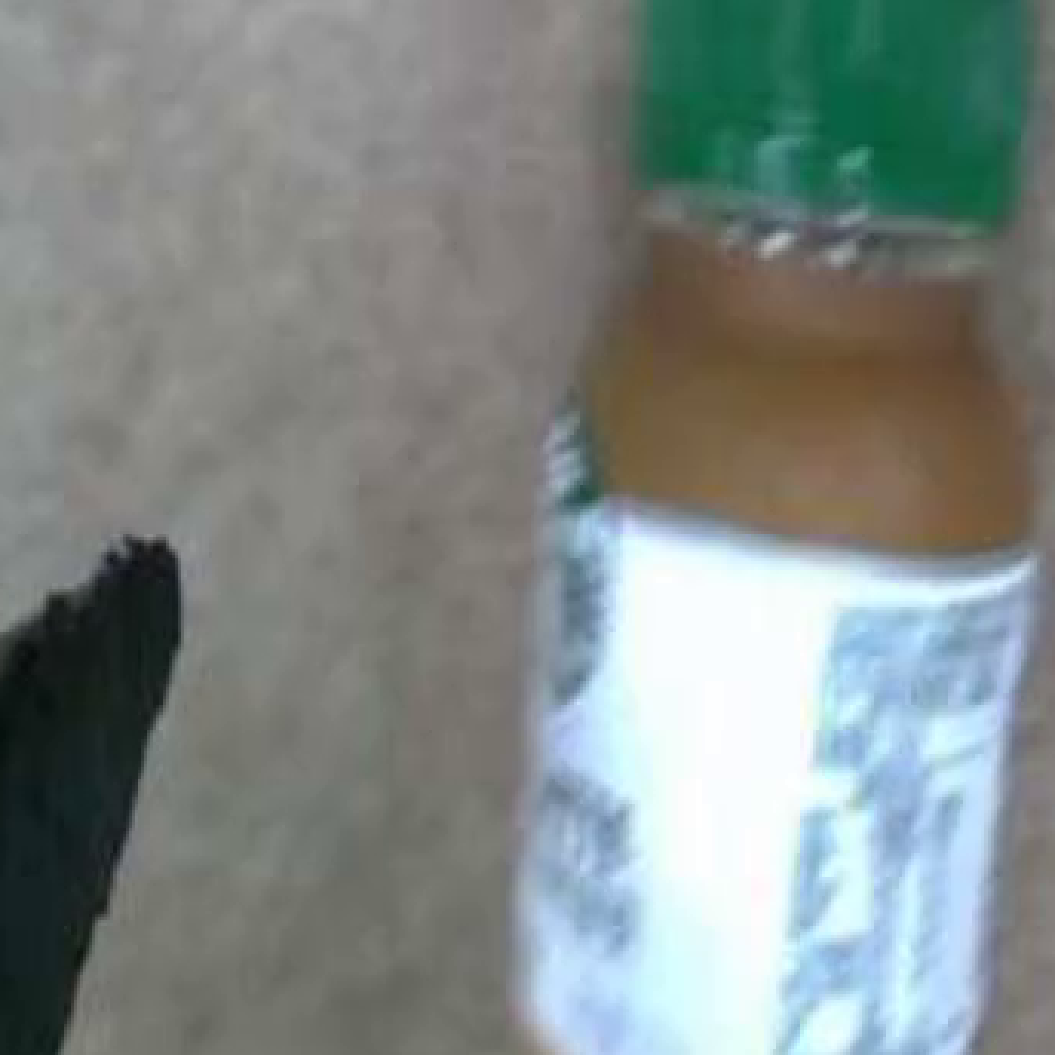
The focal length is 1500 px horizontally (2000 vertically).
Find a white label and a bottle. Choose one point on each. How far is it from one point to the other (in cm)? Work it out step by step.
White label: at (771, 734), depth ≈ 14.0 cm
Bottle: at (780, 642), depth ≈ 13.8 cm
Gap in the image plane ≈ 0.6 cm
Depth gap = 14.0 − 13.8 = 0.2 cm
Distance = √(gap in the image plane² + depth gap²) = √(0.6² + 0.2²) = 0.6 cm
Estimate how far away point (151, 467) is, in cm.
21.0
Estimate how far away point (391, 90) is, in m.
0.19
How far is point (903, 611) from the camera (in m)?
0.14
